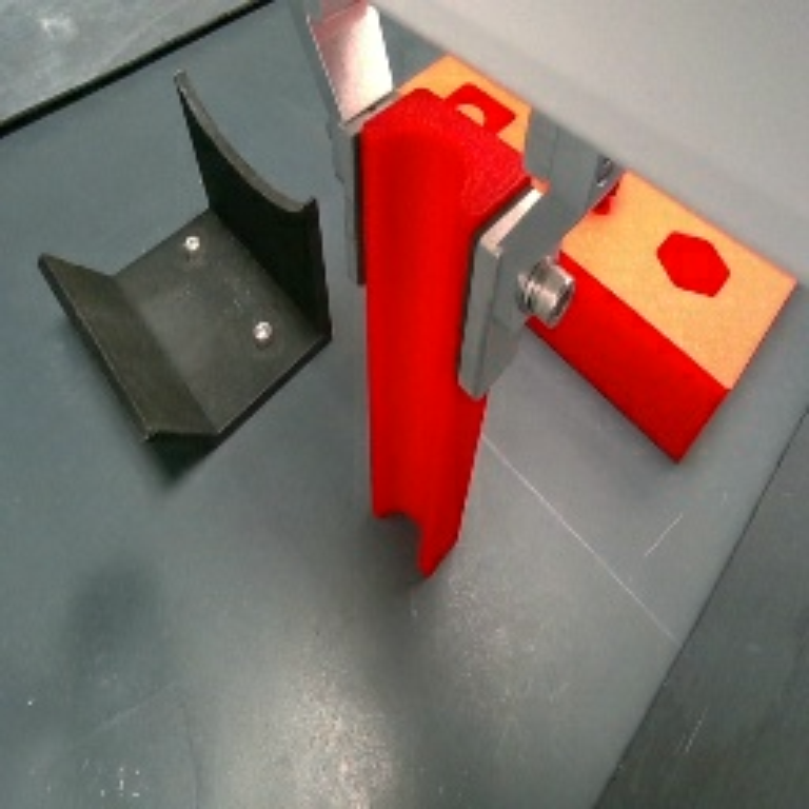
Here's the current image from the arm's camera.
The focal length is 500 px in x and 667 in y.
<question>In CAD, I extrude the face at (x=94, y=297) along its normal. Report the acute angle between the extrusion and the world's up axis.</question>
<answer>51 deg.</answer>
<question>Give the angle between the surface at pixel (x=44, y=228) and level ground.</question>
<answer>0 deg.</answer>
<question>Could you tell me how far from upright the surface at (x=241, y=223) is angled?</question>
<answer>1 deg.</answer>
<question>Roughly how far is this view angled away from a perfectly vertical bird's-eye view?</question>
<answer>35 deg.</answer>
